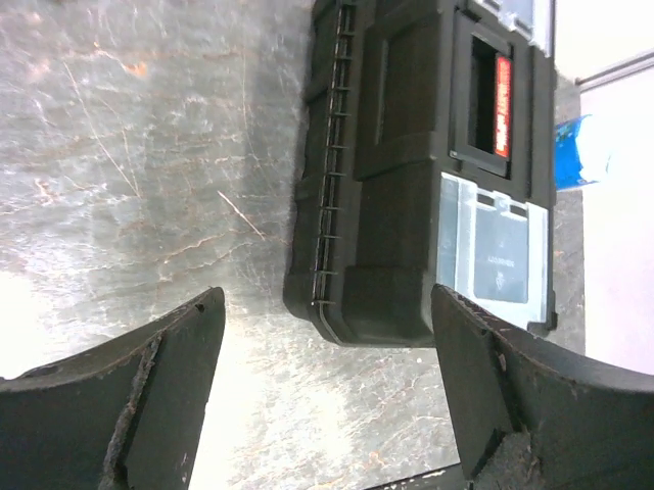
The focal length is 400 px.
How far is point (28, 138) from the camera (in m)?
0.324
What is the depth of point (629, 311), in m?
0.771
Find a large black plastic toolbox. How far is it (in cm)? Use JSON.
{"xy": [388, 194], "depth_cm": 31.1}
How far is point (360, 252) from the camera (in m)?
0.329
